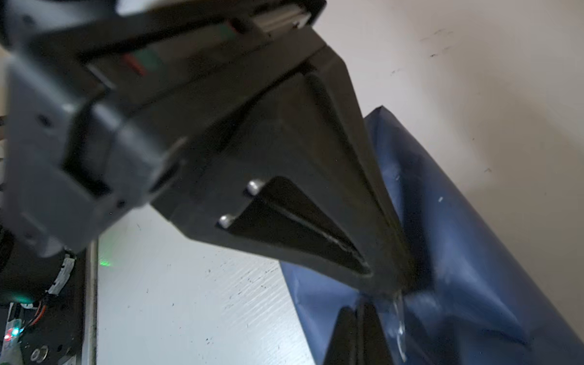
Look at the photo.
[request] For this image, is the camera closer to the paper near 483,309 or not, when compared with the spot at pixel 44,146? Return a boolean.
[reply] False
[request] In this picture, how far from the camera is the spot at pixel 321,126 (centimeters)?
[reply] Approx. 9.3 cm
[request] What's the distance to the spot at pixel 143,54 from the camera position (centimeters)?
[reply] Approx. 6.9 cm
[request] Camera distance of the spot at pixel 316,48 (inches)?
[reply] Approx. 4.0 in
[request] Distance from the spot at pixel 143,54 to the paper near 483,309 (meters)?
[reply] Approx. 0.110 m
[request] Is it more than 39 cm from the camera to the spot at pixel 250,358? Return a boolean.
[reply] False
